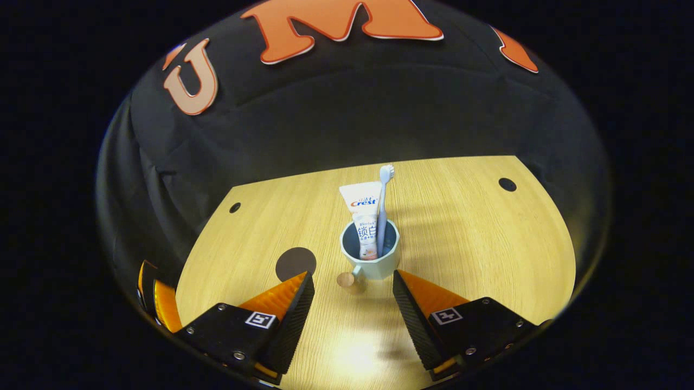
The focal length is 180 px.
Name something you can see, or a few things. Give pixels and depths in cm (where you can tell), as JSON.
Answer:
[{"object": "cup", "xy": [376, 270], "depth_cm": 24.0}, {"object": "desk", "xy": [488, 238], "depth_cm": 25.8}, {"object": "toothpaste", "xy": [363, 216]}, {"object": "coaster", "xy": [295, 264], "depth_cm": 34.6}]

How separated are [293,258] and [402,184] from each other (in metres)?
0.317

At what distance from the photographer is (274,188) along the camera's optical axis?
1.822 ft

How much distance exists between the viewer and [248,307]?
0.084 m

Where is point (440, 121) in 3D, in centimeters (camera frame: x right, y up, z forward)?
(22.5, 24.2, 32.7)

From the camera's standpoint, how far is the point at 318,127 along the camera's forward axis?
38.7 centimetres

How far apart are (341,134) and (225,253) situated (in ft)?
1.589

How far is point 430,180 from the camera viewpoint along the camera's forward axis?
0.397m

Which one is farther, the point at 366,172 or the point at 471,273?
the point at 366,172

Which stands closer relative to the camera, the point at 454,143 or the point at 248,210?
the point at 454,143

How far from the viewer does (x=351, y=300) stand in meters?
0.268

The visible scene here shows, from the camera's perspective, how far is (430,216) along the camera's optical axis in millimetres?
333

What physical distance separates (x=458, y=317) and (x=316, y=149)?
19.21 inches

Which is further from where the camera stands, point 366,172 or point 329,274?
point 366,172

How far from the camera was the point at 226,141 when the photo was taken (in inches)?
16.51

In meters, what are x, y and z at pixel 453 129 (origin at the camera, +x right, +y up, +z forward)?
(0.268, 0.232, 0.337)

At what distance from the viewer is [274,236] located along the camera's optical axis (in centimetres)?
41.4

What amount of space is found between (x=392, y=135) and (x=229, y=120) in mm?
442
